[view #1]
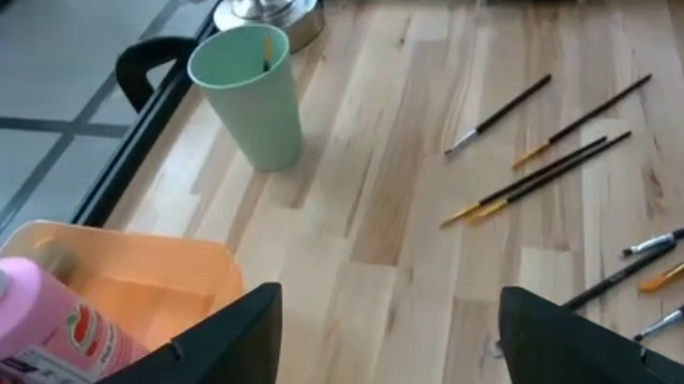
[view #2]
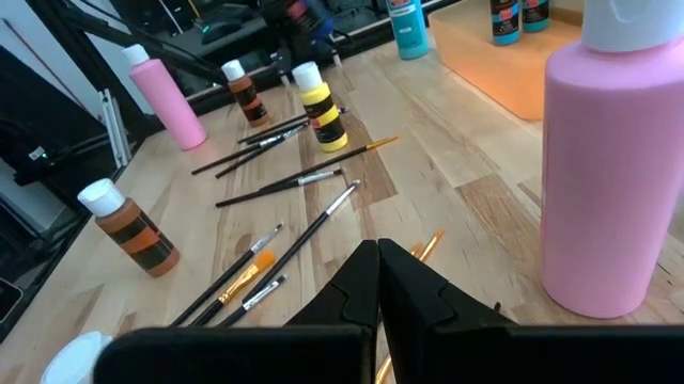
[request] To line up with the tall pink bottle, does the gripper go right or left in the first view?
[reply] left
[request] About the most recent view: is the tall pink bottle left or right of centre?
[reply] right
